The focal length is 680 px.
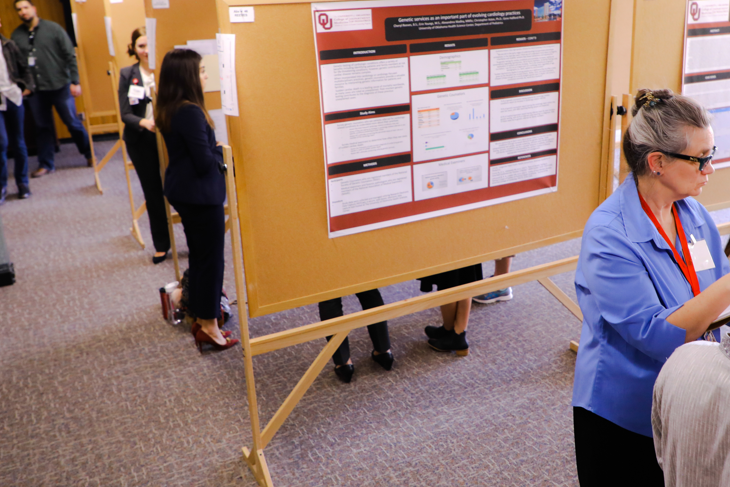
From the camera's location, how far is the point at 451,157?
2.59 metres

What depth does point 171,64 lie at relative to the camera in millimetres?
3435

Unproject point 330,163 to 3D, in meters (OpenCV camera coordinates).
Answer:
(-0.12, -0.28, 2.39)

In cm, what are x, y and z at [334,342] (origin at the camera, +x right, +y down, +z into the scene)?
(-11, 37, 258)

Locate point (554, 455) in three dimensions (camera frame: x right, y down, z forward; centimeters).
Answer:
(78, 87, 275)

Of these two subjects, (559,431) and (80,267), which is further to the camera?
(80,267)

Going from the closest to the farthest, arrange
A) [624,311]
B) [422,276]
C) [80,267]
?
[624,311], [422,276], [80,267]

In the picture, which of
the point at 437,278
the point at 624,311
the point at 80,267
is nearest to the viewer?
the point at 624,311

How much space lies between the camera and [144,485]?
112 inches

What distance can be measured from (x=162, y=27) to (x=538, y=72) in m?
2.35

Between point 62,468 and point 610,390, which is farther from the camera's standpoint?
point 62,468

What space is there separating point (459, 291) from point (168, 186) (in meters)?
1.72

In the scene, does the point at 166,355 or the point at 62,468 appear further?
the point at 166,355

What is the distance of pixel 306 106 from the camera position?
231 centimetres

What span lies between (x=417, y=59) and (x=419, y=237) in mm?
687

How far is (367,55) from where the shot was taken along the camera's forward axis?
7.66ft

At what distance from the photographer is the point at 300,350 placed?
3837 mm

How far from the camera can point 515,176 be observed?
9.03 feet

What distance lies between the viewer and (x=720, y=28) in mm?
2743

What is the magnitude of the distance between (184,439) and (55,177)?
5.73 m

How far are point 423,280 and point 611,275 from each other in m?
2.11

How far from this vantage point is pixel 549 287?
3.21 metres

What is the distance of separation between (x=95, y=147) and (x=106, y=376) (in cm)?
672
